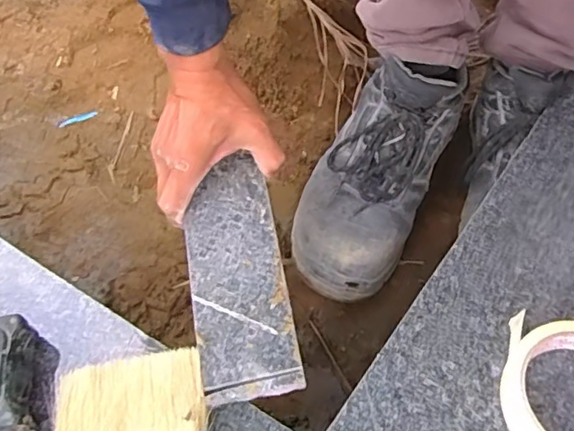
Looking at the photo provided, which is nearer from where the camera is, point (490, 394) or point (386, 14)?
point (490, 394)

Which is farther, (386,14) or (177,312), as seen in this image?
(177,312)

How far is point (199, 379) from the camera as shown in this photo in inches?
15.31

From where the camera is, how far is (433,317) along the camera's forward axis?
40.2 centimetres

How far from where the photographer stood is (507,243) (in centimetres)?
43.2

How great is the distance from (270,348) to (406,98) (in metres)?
0.250

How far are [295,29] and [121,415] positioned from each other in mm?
475

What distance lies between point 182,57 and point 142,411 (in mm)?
252

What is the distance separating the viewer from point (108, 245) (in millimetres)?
605

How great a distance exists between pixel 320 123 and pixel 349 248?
0.217m

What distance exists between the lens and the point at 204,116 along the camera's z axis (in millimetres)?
429

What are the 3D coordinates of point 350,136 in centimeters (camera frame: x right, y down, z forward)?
(6.4, -8.0, 55.4)

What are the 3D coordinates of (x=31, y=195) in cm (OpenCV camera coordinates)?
(-29.5, -2.4, 65.7)

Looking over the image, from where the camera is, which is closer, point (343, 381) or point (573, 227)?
point (573, 227)

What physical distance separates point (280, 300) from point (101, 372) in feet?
0.429

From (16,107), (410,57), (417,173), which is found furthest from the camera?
(16,107)

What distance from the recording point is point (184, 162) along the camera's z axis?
16.77 inches

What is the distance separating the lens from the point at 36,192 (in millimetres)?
659

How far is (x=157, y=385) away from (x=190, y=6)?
0.260m

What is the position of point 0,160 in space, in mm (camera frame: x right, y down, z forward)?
(-351, -69, 696)

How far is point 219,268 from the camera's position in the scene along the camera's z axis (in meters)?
0.428

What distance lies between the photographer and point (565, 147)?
482 mm

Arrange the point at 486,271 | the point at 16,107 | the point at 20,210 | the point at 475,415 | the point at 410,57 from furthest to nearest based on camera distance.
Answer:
the point at 16,107
the point at 20,210
the point at 410,57
the point at 486,271
the point at 475,415
